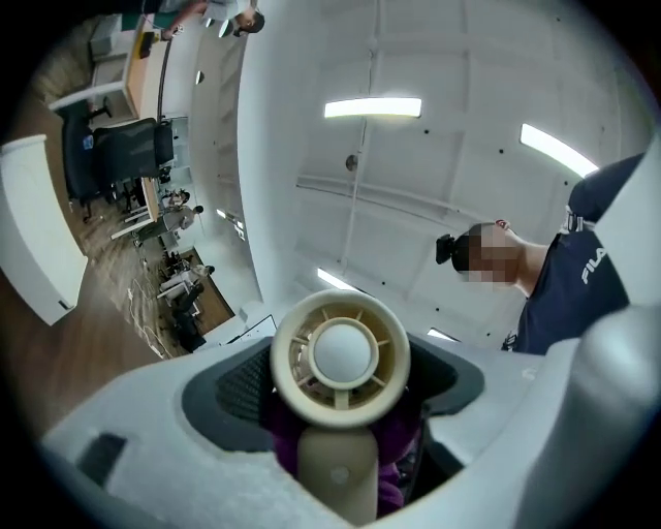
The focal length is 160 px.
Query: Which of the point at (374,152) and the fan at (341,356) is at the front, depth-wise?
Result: the fan at (341,356)
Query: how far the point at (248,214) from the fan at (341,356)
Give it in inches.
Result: 119.9 inches
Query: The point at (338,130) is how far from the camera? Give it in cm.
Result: 230.3 centimetres
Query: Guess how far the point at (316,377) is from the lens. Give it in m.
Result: 0.076 metres
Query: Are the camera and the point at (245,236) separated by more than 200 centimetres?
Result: yes
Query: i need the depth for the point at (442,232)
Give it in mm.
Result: 1993 millimetres
